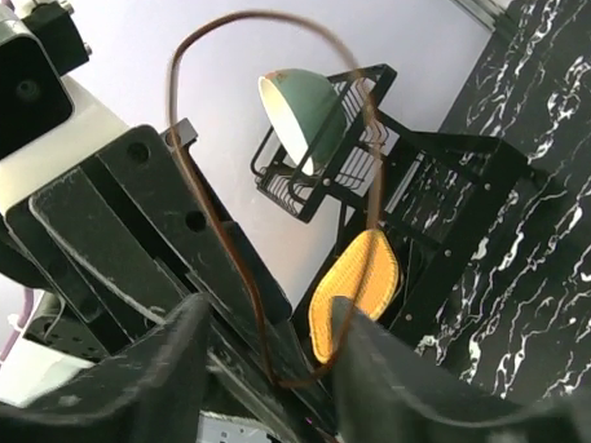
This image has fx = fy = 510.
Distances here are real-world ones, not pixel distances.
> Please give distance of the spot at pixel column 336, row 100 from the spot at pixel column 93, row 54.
376 mm
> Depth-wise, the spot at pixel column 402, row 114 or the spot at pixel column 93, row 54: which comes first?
the spot at pixel column 93, row 54
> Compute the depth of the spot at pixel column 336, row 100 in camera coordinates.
675 mm
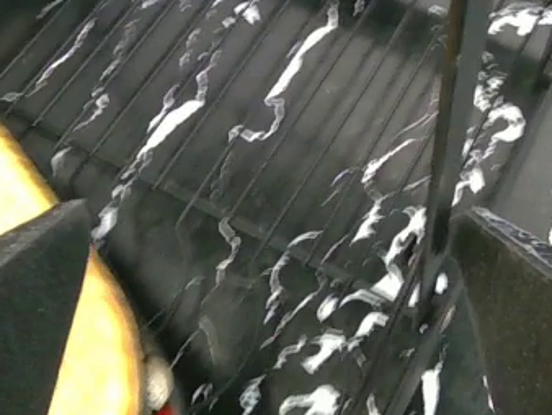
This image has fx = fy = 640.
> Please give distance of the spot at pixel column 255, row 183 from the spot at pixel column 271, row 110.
37 mm
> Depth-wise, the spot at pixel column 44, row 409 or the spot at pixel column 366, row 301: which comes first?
the spot at pixel column 44, row 409
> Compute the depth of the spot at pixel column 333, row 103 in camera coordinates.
283 mm
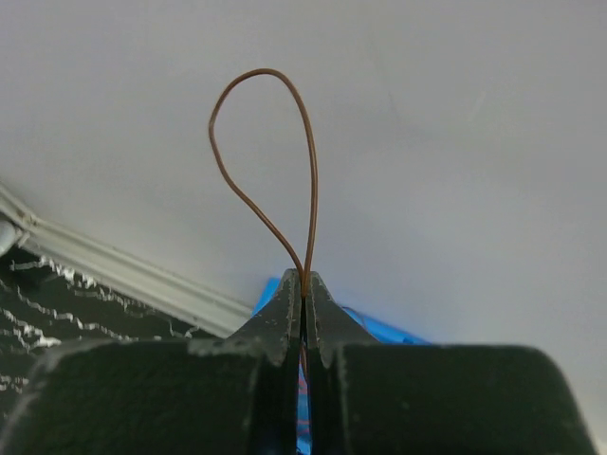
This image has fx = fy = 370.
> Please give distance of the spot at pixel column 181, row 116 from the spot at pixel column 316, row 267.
194 mm
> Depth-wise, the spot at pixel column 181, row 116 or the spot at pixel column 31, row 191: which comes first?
the spot at pixel column 181, row 116
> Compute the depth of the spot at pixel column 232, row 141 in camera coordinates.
265 mm
